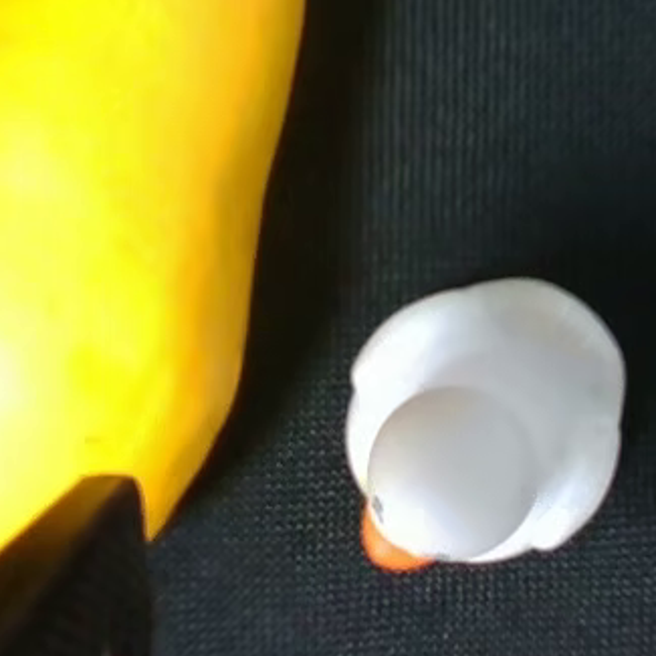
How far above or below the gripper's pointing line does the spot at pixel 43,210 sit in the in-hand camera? 1.6 centimetres up
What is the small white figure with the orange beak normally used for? Play or decoration
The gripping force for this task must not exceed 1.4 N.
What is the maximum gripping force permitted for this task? The maximum permitted gripping force is 1.4 N.
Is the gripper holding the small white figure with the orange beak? No, the gripper is not holding it
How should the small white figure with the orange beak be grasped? Gently, by its rounded body
